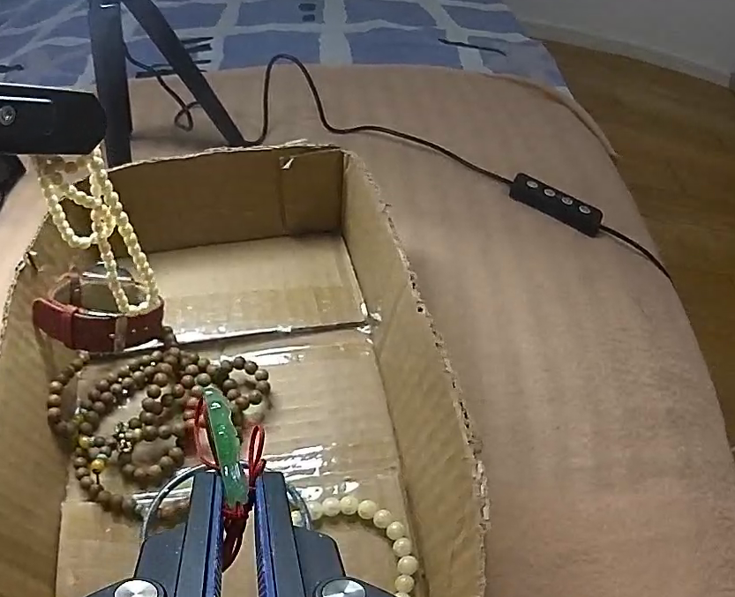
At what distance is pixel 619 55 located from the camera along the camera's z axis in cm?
152.0

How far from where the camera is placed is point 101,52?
0.287m

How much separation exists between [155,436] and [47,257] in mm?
112

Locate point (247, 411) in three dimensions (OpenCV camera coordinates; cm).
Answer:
(-5.6, 5.3, 24.7)

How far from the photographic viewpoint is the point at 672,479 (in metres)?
0.246

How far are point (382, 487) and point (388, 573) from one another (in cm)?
3.9

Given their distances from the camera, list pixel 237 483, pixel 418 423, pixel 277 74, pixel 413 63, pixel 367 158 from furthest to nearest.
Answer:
pixel 413 63
pixel 277 74
pixel 367 158
pixel 418 423
pixel 237 483

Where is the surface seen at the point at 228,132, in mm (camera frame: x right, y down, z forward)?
(-100, -127, 389)

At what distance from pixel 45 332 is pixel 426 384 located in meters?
0.175

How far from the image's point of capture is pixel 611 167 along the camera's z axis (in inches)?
17.34

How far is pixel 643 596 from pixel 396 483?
0.137 m

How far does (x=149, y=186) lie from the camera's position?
0.288 metres

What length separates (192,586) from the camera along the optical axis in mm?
75

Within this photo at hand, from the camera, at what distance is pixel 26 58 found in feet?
1.880

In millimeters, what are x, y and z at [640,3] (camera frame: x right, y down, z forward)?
(922, -927, 1389)

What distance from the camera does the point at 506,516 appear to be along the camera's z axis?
228mm

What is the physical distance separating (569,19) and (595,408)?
5.244ft

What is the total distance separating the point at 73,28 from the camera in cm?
65.2

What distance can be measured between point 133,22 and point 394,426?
0.708m

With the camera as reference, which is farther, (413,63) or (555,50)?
(555,50)

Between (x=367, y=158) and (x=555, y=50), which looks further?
(x=555, y=50)

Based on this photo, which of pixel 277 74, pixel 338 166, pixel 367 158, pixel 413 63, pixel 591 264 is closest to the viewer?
pixel 338 166

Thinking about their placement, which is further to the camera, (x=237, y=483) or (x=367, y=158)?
(x=367, y=158)
